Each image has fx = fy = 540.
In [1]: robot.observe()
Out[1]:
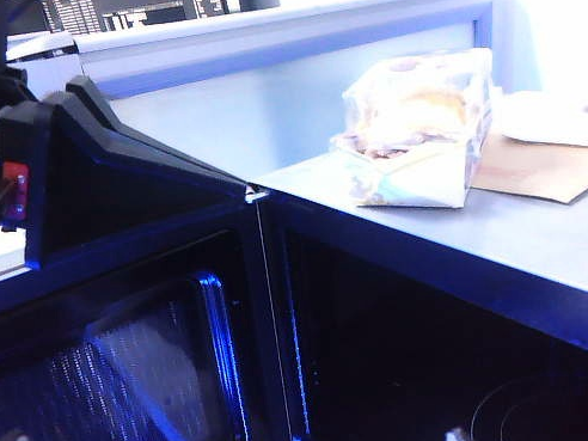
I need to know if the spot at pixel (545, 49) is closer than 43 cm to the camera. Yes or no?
No
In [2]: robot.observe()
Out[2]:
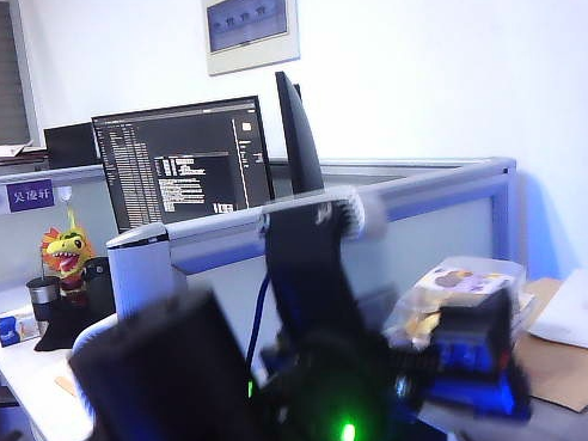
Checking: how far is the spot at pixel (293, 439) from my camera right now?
It's 22.4 cm away.
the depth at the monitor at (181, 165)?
The depth is 140.0 cm.
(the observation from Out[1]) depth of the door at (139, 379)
About 32.4 cm from the camera.
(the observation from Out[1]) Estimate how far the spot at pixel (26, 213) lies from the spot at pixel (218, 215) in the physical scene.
That's roughly 14.5 cm.
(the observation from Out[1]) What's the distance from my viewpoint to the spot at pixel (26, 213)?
Roughly 18.8 cm from the viewpoint.
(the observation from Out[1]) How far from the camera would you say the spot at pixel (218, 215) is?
Maybe 32.5 cm.
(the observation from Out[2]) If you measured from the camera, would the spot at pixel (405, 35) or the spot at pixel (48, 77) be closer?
The spot at pixel (405, 35), it seems.
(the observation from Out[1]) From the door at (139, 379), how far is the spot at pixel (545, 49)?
My estimate is 71.7 cm.
